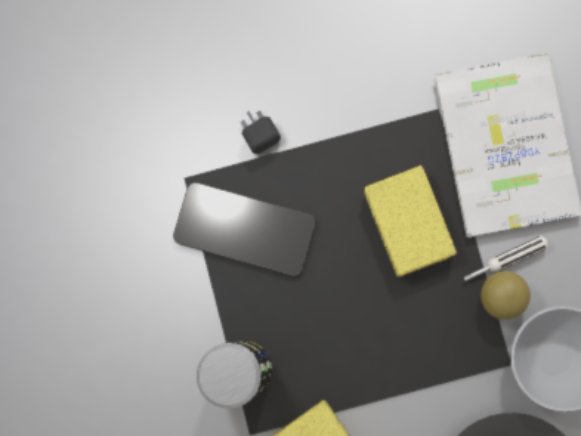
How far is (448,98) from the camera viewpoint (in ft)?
3.035

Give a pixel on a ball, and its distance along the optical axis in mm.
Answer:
[506, 294], 848 mm

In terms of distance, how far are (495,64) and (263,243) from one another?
0.345 metres

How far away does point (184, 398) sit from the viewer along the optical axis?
91.6 centimetres

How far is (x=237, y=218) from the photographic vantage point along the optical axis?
0.930 meters

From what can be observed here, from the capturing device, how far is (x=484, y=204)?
0.905 m

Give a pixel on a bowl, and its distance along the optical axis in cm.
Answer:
(563, 358), 88.5 cm

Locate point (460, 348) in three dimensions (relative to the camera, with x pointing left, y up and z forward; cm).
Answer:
(-19.8, -15.1, 89.7)

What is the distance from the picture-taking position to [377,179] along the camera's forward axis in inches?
36.69

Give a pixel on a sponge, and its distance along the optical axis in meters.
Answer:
(410, 222), 0.886 meters

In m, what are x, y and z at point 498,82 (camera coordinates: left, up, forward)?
(-0.245, 0.160, 0.923)

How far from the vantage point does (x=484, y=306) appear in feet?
2.877

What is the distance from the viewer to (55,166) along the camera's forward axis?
0.967 meters

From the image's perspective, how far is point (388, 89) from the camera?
3.111 feet
